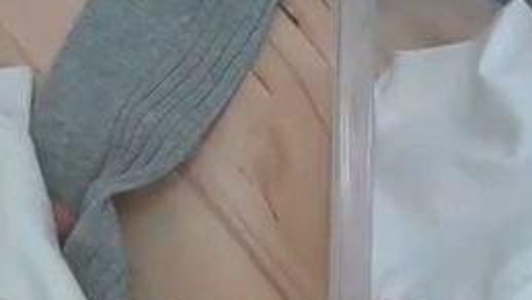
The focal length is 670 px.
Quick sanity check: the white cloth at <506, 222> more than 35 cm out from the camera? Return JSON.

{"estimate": false}

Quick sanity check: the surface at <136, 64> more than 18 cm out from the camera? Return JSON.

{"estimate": true}

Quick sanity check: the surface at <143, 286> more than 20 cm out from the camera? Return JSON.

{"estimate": true}

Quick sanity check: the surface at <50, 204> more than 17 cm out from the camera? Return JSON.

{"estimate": true}

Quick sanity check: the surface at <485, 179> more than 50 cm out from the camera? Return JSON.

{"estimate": false}

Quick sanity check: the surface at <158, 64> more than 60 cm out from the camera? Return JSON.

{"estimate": false}

